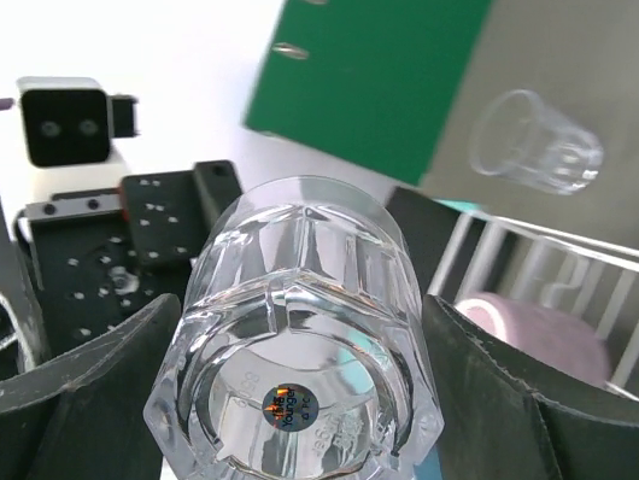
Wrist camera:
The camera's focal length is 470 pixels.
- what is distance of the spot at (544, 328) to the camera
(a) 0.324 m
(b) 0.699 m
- a
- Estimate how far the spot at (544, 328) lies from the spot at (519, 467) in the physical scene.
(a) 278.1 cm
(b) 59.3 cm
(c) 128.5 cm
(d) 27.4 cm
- d
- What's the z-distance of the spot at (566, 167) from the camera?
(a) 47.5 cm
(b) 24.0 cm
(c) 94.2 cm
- a
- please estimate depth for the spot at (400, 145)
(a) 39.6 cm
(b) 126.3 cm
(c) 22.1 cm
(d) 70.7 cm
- d
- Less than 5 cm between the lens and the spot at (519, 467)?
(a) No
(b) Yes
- a
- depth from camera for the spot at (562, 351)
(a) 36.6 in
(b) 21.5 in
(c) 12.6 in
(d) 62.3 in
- c
